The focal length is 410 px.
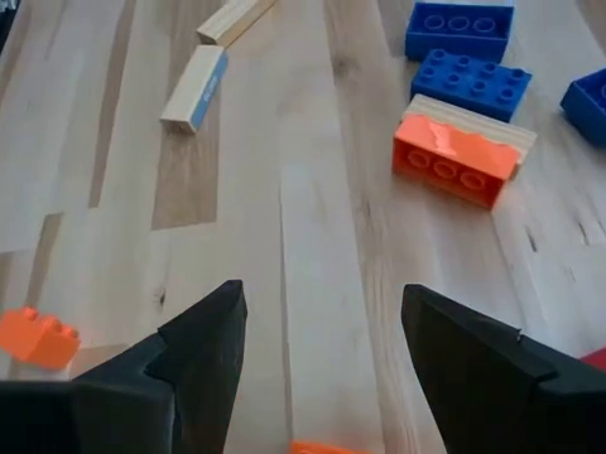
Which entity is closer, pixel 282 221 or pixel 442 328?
pixel 442 328

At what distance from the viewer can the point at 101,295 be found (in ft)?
0.845

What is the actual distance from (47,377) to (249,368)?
126 mm

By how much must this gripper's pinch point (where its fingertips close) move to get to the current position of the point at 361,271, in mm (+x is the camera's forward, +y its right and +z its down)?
(126, 26, 6)

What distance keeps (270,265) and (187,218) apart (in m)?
0.069

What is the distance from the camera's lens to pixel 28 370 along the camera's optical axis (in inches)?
9.56

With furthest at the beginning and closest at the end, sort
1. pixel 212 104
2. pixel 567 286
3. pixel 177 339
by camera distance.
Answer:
1. pixel 212 104
2. pixel 567 286
3. pixel 177 339

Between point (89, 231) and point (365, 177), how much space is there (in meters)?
0.194

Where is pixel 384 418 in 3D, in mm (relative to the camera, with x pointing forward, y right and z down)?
(200, 40, 93)

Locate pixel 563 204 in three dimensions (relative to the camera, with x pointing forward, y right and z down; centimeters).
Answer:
(23.2, 14.6, -1.2)

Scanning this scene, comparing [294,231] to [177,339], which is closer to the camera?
[177,339]

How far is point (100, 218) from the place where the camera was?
0.285 meters

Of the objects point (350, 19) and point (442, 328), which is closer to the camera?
point (442, 328)

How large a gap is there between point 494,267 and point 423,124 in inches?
3.49

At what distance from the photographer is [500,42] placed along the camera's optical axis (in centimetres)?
26.3

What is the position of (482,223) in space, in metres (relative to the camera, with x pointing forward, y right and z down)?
(0.236, 0.102, -0.002)

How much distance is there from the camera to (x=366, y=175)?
10.35 inches

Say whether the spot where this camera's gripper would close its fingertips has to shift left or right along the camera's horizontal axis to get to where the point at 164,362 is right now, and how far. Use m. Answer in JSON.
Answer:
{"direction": "left", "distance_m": 0.029}

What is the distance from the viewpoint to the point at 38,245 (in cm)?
28.4

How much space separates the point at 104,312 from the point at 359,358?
159 millimetres

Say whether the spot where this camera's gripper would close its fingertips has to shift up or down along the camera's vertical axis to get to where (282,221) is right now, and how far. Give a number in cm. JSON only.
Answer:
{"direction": "up", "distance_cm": 2.3}

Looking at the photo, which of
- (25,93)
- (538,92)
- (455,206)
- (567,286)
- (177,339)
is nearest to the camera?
(177,339)

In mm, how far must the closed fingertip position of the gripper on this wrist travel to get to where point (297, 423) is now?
125

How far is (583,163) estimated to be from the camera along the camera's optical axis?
0.242 m

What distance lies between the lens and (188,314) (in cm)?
8.4

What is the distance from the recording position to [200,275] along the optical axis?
252 millimetres

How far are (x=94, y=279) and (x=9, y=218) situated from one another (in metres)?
0.101
